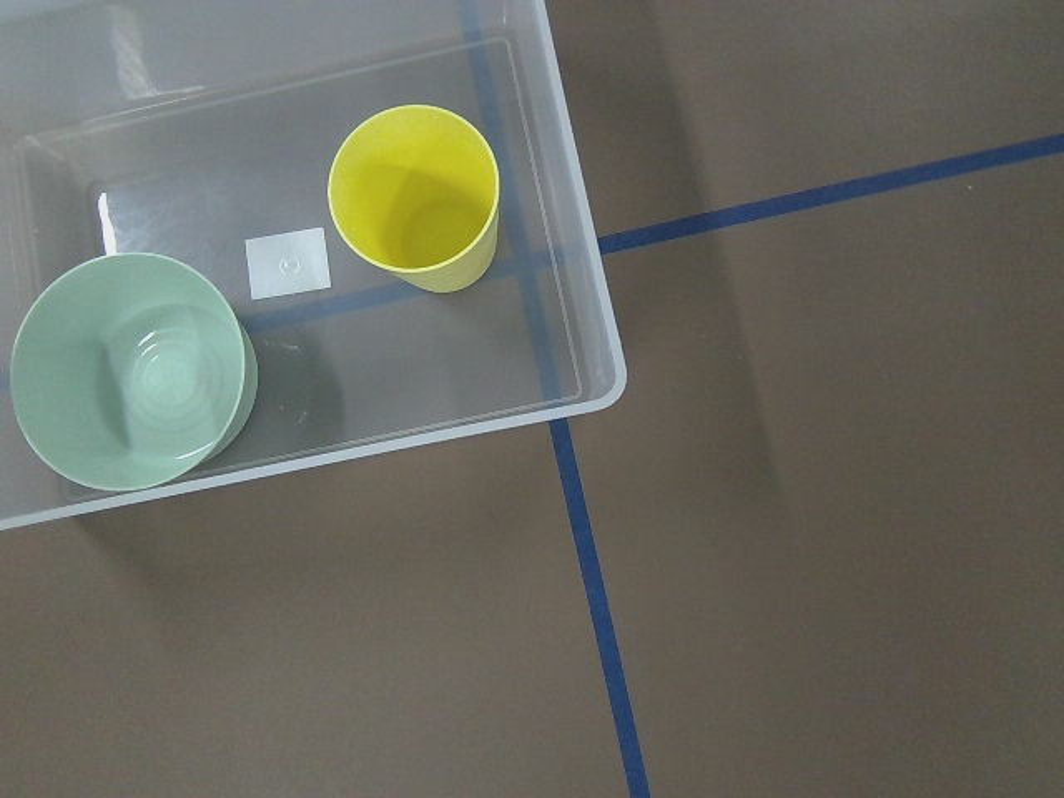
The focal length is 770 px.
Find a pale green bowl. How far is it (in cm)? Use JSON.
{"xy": [135, 373], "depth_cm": 42.2}
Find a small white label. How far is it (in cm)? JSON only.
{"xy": [286, 261], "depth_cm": 42.7}
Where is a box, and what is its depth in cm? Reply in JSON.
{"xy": [172, 128], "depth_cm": 43.7}
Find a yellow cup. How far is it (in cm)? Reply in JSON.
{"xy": [416, 173], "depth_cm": 39.4}
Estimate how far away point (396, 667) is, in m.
0.40
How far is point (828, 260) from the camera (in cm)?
41.1
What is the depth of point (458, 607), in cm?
40.3
